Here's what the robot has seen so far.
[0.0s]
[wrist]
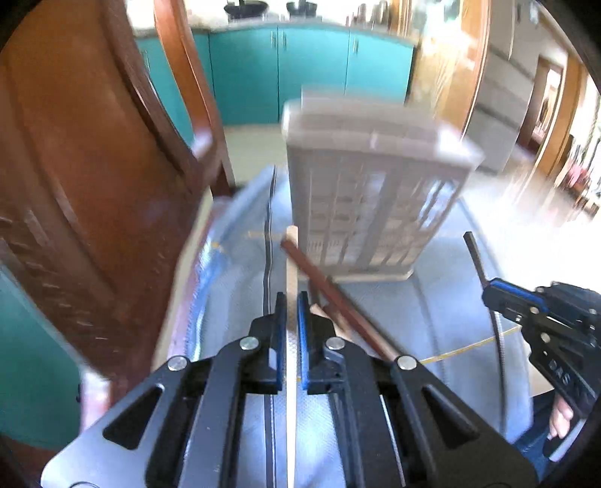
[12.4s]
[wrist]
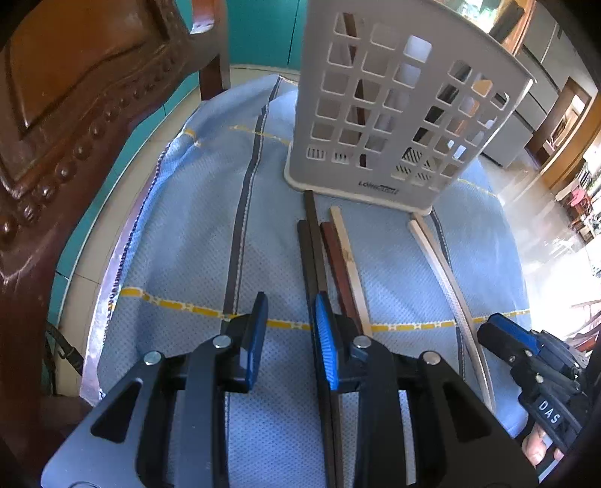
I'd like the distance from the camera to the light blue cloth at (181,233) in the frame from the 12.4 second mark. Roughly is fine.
About 14 cm.
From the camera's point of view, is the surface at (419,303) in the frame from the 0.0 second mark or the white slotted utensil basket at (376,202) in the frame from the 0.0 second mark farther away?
I think the surface at (419,303) in the frame from the 0.0 second mark.
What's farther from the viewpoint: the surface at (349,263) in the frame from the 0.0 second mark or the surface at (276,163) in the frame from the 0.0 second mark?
The surface at (276,163) in the frame from the 0.0 second mark, by depth.
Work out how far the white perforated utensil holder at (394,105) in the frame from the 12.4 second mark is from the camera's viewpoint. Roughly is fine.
About 11 cm.
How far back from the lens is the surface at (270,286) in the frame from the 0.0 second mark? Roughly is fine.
Depth: 22 cm.
